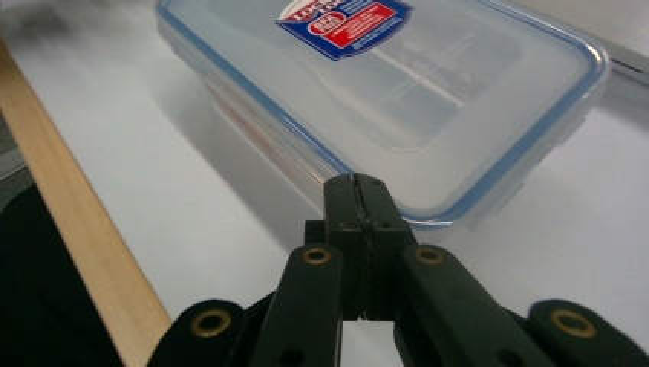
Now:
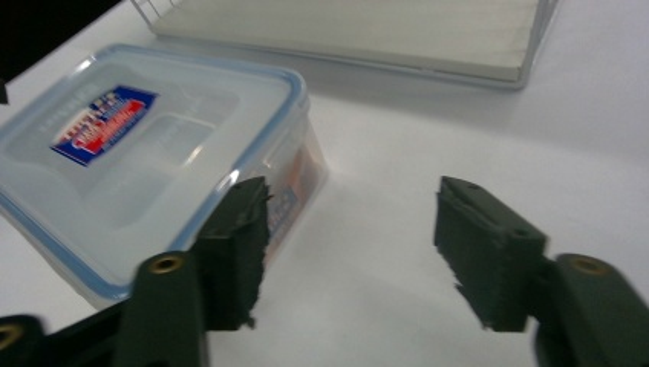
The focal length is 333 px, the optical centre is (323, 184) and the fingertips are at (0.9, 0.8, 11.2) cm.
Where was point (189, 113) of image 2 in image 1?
[461, 43]
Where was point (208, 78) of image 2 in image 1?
[478, 11]
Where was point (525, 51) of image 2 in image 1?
out of view
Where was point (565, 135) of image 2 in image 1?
out of view
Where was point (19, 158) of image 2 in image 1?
[230, 22]
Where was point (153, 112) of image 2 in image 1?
[410, 26]
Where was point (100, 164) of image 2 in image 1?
[352, 63]
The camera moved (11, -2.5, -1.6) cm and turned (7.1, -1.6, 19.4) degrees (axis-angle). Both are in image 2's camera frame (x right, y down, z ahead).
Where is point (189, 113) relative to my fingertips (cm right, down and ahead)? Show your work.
In image 1: (461, 43)
Lens distortion: small
Without the rotation = (461, 43) rotated by (-7.1, 1.6, -19.4) degrees = (419, 51)
Shift in x = 419 - 189 = 230 px
Pixels from centre = 419 - 323 = 96 px
Depth = (focal length × move right - pixels from centre × move ahead) / shift = (333 × 11 - 96 × (-1.6)) / 230 = (3663 - (-153.6)) / 230 = 3816.6 / 230 = 16.6 cm
Right of the camera = (x - centre x) × depth / focal length = (189 - 323) × 16.6 / 333 = -6.7 cm
Down from the camera = (y - centre y) × depth / focal length = (113 - 184) × 16.6 / 333 = -3.5 cm
From the fingertips = (right, down, depth) - fingertips = (-6.7, -3.5, 16.6) - (0.9, 0.8, 11.2) = (-7.6, -4.3, 5.4) cm
Between the fingers? no
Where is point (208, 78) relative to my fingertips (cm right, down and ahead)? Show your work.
In image 1: (478, 11)
Lens distortion: small
Without the rotation = (478, 11) rotated by (-7.1, 1.6, -19.4) degrees = (423, 18)
Shift in x = 423 - 208 = 215 px
Pixels from centre = 423 - 323 = 100 px
Depth = (focal length × move right - pixels from centre × move ahead) / shift = (333 × 11 - 100 × (-1.6)) / 215 = (3663 - (-160)) / 215 = 3823 / 215 = 17.8 cm
Right of the camera = (x - centre x) × depth / focal length = (208 - 323) × 17.8 / 333 = -6.1 cm
Down from the camera = (y - centre y) × depth / focal length = (78 - 184) × 17.8 / 333 = -5.7 cm
From the fingertips = (right, down, depth) - fingertips = (-6.1, -5.7, 17.8) - (0.9, 0.8, 11.2) = (-7.0, -6.5, 6.6) cm
Between the fingers? no
